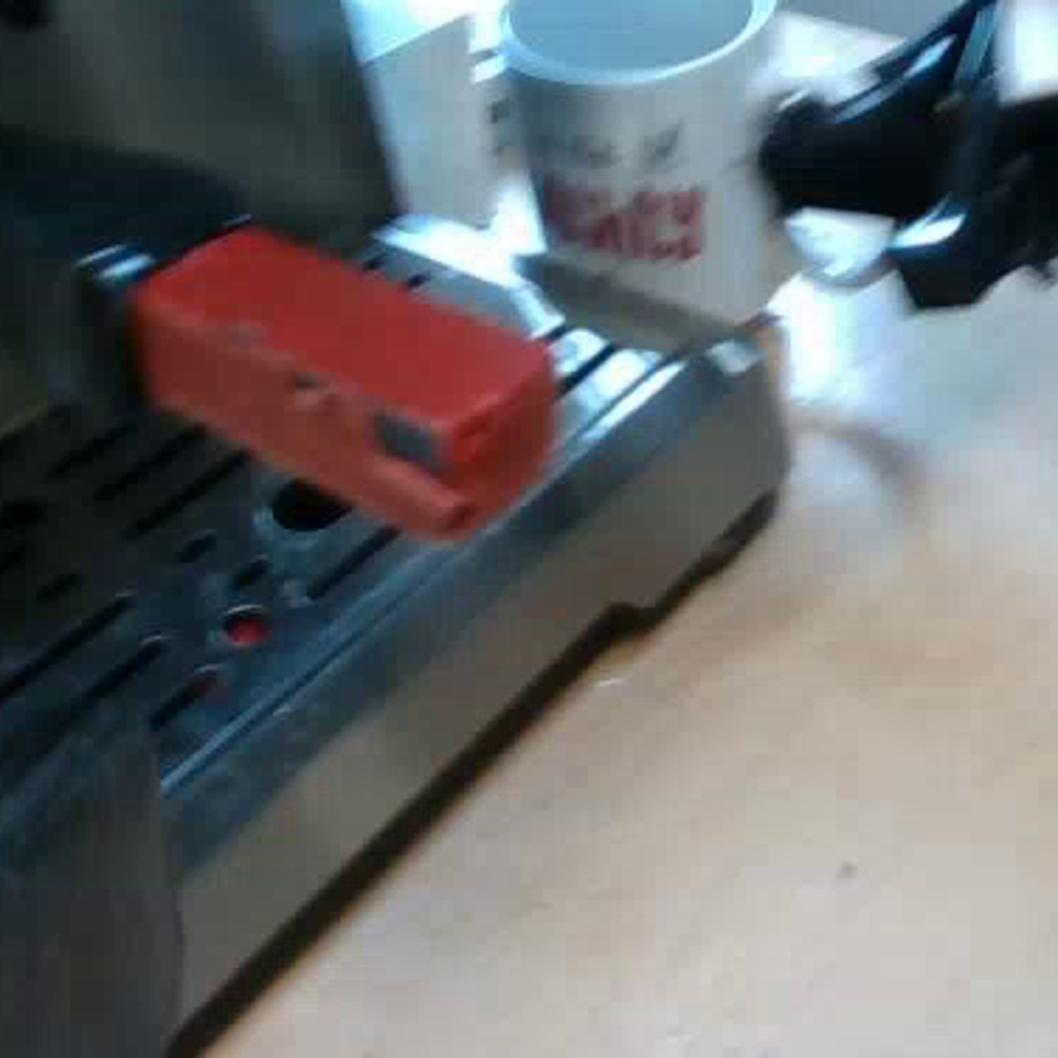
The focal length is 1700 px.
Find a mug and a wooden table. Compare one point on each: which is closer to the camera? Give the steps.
Mug: at (637, 113), depth ≈ 47.0 cm
Wooden table: at (974, 645), depth ≈ 42.0 cm
Comparison: 42.0 < 47.0
Closer: wooden table
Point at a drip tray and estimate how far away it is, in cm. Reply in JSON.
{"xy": [415, 589], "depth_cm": 36.1}
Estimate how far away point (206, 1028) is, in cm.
33.7
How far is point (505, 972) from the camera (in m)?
0.346
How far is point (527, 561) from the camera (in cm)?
37.4
